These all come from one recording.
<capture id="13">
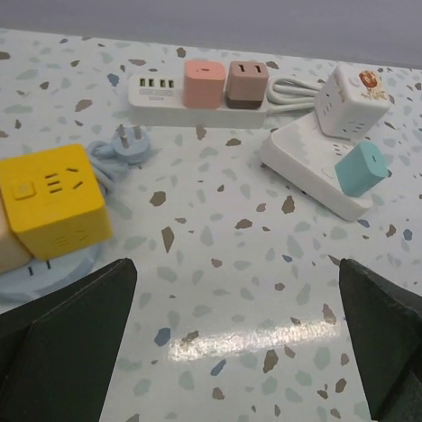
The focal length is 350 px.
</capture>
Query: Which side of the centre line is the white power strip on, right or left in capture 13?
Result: right
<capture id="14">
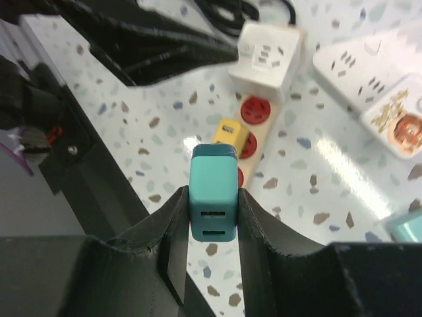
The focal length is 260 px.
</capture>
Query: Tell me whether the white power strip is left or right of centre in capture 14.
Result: right
